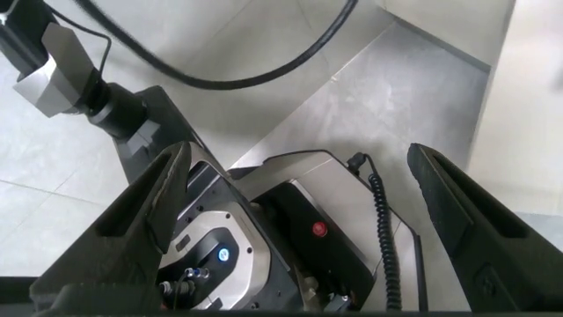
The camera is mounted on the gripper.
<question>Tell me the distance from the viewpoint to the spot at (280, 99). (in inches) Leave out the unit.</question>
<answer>36.6</answer>
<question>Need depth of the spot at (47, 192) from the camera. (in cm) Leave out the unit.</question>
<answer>77.5</answer>
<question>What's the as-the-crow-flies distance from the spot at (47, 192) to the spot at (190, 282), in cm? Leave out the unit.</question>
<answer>61.5</answer>
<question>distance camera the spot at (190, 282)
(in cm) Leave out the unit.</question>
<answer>42.2</answer>
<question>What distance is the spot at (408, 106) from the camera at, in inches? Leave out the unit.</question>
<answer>32.5</answer>
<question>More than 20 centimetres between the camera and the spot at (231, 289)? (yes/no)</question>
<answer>Yes</answer>
